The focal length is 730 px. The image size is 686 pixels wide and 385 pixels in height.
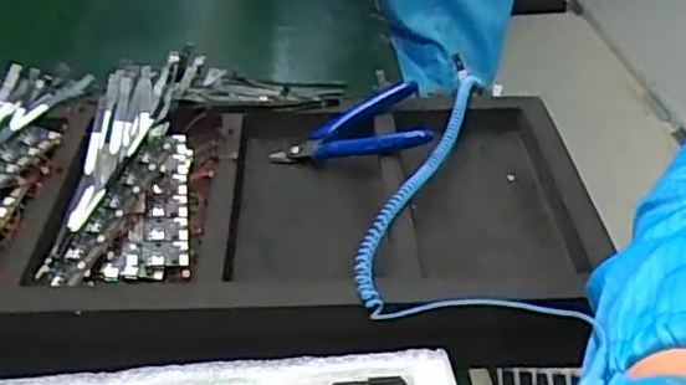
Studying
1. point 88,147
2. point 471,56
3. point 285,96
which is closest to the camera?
point 88,147

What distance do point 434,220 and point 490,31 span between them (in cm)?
72.2

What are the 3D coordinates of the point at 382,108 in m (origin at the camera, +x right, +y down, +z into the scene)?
(0.030, -0.064, 0.558)

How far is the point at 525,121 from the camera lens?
0.581 metres

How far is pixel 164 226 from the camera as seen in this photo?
0.467 m

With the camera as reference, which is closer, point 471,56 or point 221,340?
point 221,340

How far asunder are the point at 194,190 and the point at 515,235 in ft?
0.722

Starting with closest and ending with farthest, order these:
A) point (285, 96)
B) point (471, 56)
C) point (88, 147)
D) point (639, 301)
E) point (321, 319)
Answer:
point (639, 301)
point (321, 319)
point (88, 147)
point (285, 96)
point (471, 56)

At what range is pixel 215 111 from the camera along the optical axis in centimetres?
54.4

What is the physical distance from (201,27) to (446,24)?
388 millimetres

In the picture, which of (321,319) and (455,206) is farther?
(455,206)

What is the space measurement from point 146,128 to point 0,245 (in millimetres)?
125

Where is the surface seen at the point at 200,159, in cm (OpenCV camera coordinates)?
(-10.2, -2.4, 52.6)

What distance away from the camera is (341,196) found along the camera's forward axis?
0.518m

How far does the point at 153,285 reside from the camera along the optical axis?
1.368ft

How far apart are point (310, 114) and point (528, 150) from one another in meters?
0.171

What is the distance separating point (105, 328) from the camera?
0.409 meters

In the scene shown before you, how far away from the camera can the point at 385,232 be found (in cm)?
44.7

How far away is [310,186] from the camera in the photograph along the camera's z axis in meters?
0.525

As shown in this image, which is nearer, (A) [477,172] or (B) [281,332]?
(B) [281,332]

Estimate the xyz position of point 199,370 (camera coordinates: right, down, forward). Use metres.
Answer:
(-0.072, 0.089, 0.366)

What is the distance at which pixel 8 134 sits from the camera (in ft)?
1.749

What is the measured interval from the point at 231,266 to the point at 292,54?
0.385 m
